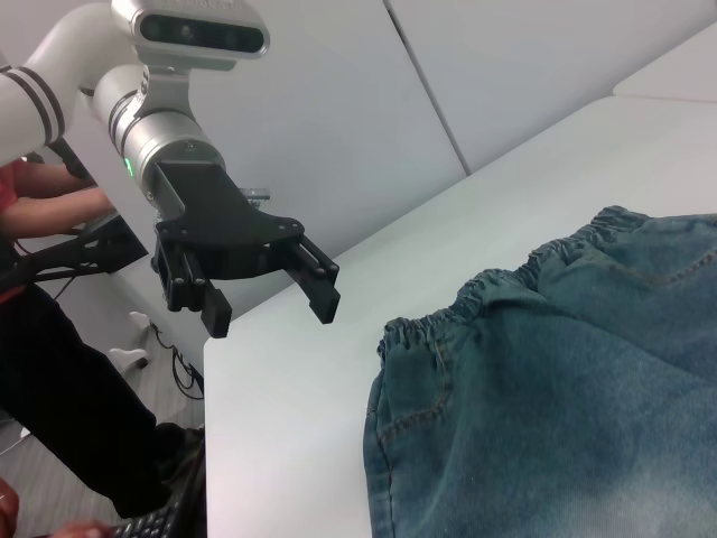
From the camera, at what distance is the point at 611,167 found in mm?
682

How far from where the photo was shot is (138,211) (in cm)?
79.6

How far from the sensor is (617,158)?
2.273ft

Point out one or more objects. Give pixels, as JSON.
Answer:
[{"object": "person", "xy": [67, 371]}, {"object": "waistband", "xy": [493, 291]}]

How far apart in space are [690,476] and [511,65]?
2.002 feet

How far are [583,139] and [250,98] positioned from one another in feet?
1.255

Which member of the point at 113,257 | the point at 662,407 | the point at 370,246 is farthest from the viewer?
the point at 113,257

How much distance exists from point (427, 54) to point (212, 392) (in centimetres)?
45.4

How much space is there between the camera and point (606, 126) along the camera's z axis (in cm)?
78.7

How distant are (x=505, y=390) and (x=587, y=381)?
0.183ft

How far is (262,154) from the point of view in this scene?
79.7 cm

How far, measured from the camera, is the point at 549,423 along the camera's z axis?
1.335ft

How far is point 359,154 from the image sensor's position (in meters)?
0.826

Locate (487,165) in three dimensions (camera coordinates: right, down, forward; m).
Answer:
(0.157, -0.136, 0.876)

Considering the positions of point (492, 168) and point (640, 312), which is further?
point (492, 168)

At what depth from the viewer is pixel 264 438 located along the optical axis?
1.879ft

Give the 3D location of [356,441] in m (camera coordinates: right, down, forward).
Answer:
(-0.007, 0.126, 0.501)

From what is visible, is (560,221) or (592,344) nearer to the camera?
(592,344)
